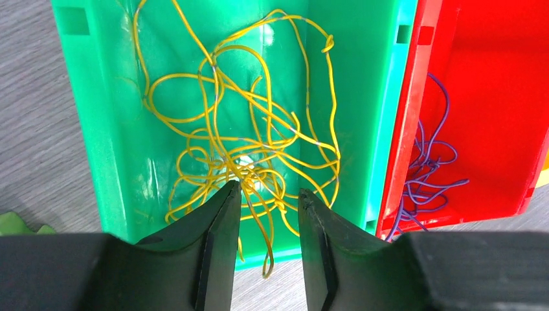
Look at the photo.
Measured against the claw, the green bin located at column 103, row 129 lies left.
The depth at the green bin located at column 103, row 129 is 3.4 inches.
